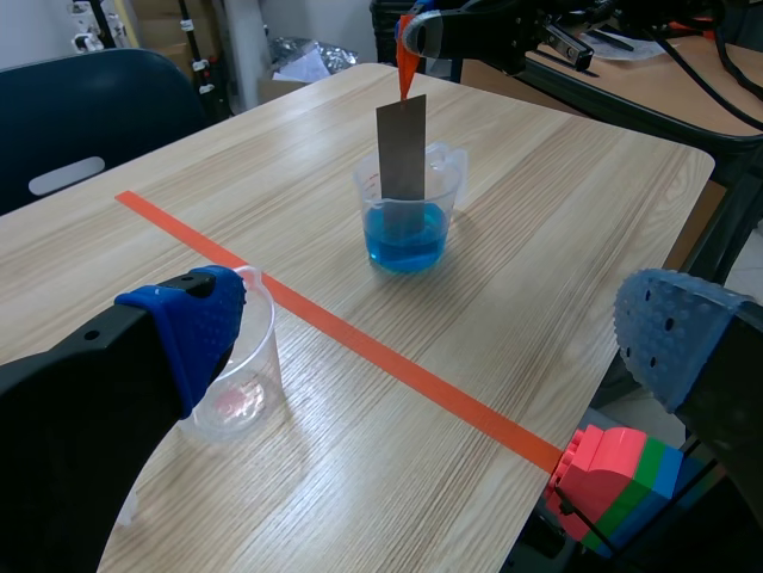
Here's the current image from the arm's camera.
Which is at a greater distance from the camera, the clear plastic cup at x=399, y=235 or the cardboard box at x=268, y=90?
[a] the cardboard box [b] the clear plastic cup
[a]

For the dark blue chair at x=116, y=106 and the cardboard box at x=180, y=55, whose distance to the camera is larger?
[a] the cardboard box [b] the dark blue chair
[a]

